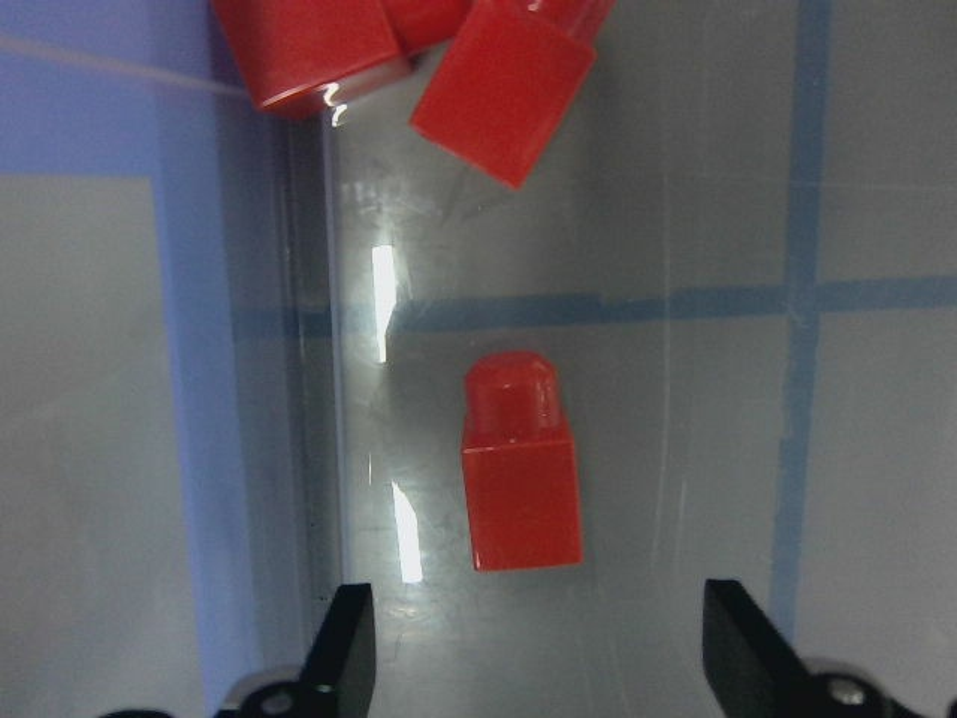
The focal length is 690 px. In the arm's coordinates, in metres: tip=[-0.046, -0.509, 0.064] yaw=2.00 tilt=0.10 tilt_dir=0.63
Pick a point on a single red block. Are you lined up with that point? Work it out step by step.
Single red block: pixel (522, 465)
Going straight down, the gripper lands at: (525, 542)
Gap right in the image ≈ -0.001 m
Gap up in the image ≈ 0.022 m
Image right, in the arm's axes = (cos(yaw), sin(yaw)) = (cos(2.00), sin(2.00)) = (-0.416, 0.909)
Image up, in the arm's axes = (-sin(yaw), cos(yaw)) = (-0.909, -0.416)
Move = gap right × image right + gap up × image up = -0.001 × (-0.416, 0.909) + 0.022 × (-0.909, -0.416) = (-0.020, -0.010) m
Goal = tip + move = (-0.046, -0.509) + (-0.020, -0.010) = (-0.066, -0.519) m
Distance to move = √((-0.020)² + (-0.010)²) = 0.022 m
Lined up (within 0.02 m)? 0.022 ≥ 0.02, so no
